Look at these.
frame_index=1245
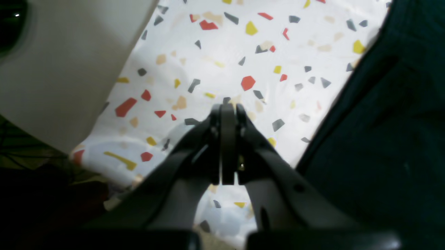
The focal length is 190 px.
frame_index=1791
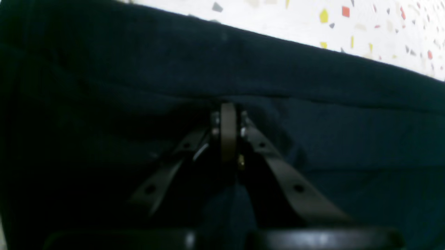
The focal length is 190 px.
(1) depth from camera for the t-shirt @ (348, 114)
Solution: Roughly 15.9 centimetres.
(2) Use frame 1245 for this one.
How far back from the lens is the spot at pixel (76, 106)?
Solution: Approximately 18.0 centimetres.
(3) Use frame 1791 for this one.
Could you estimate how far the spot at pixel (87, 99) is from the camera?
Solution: 9.5 centimetres, roughly.
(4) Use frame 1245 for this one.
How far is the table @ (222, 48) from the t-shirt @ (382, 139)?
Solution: Looks like 17.0 centimetres.
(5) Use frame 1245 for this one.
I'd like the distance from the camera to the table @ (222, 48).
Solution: Maybe 17.9 centimetres.
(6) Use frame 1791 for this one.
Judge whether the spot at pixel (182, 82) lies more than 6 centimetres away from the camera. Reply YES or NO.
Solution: YES
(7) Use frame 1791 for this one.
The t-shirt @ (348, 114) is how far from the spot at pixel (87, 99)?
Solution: 18.5 centimetres or so.
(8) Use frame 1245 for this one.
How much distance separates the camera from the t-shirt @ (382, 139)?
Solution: It's roughly 17.1 centimetres from the lens.
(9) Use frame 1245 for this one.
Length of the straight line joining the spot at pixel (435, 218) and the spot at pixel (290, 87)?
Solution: Around 17.8 centimetres.
